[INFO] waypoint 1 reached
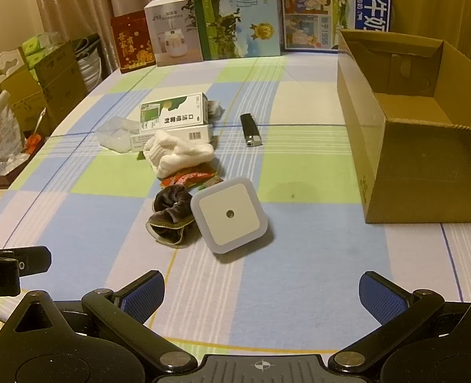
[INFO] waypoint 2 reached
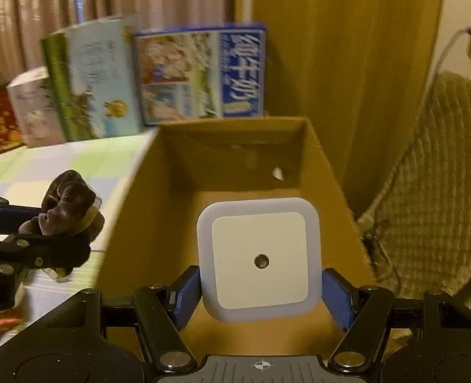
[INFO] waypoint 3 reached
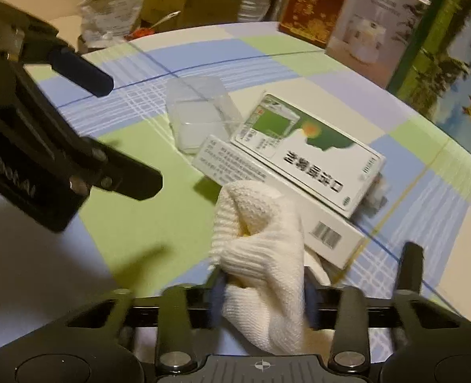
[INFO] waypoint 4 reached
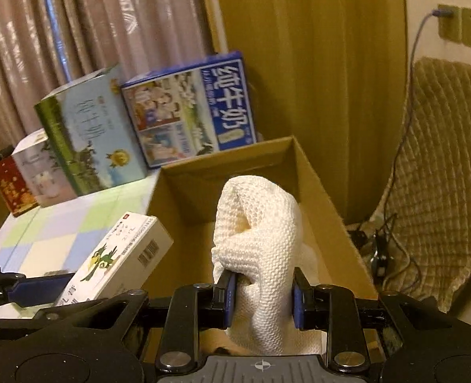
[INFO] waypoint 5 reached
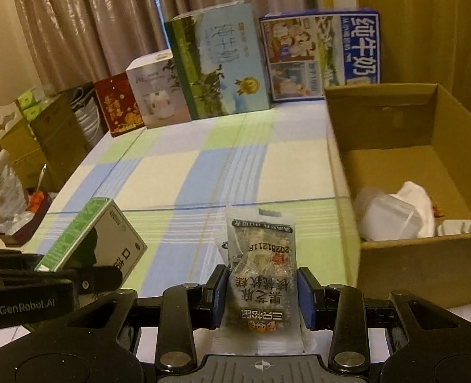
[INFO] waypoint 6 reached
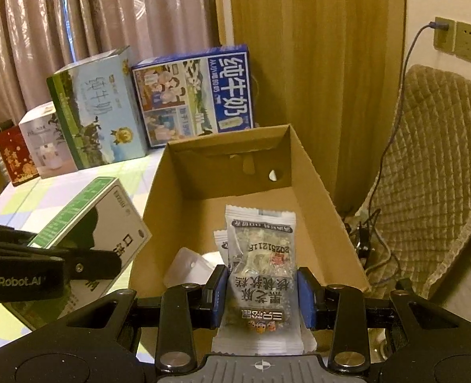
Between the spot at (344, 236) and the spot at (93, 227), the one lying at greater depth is the spot at (344, 236).
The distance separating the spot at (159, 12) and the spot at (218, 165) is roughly 124.2 cm.
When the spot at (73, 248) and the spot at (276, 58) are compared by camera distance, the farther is the spot at (276, 58).
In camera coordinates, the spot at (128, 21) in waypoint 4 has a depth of 124.9 cm.
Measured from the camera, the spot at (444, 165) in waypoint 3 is 33.6 cm away.
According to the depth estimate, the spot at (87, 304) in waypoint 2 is 7.8 cm from the camera.
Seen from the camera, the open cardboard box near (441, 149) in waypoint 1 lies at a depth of 22.2 cm.
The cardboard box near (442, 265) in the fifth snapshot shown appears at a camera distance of 20.9 cm.
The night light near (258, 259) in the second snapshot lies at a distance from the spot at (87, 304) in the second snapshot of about 8.1 cm.
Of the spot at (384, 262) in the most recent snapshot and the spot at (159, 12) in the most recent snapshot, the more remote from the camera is the spot at (159, 12) in the most recent snapshot.
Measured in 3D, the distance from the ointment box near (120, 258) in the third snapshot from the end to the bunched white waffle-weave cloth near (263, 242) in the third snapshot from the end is 10.8 cm.
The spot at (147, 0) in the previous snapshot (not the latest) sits 132.3 cm from the camera.
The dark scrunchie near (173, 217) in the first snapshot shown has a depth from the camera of 30.7 cm.
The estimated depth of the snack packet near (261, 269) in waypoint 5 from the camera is 13.6 cm.
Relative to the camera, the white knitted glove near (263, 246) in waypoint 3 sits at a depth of 12.1 cm.
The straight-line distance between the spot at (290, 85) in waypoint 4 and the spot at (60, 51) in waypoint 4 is 130.4 cm.
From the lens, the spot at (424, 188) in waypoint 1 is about 25.6 cm away.
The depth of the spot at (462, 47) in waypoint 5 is 60.7 cm.
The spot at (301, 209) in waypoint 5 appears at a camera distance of 44.2 cm.
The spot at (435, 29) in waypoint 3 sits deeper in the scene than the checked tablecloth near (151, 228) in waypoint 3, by 15.2 cm.
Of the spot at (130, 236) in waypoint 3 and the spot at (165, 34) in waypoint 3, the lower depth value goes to the spot at (130, 236) in waypoint 3.
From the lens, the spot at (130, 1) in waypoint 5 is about 133.7 cm away.
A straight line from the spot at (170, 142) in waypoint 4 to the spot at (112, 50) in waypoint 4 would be 103.5 cm long.
